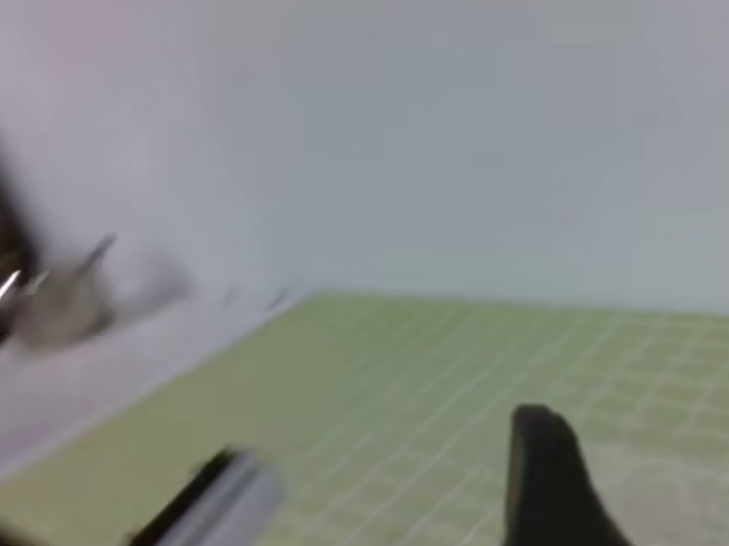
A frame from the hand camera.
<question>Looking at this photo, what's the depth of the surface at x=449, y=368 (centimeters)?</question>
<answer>89.3</answer>
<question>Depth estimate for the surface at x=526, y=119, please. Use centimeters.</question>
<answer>89.1</answer>
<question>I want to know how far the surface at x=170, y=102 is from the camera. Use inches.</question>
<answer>51.6</answer>
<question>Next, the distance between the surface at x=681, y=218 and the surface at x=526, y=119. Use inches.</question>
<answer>7.8</answer>
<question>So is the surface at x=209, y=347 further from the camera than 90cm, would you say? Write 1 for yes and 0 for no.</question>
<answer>1</answer>
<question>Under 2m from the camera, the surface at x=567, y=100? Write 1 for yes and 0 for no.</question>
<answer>1</answer>
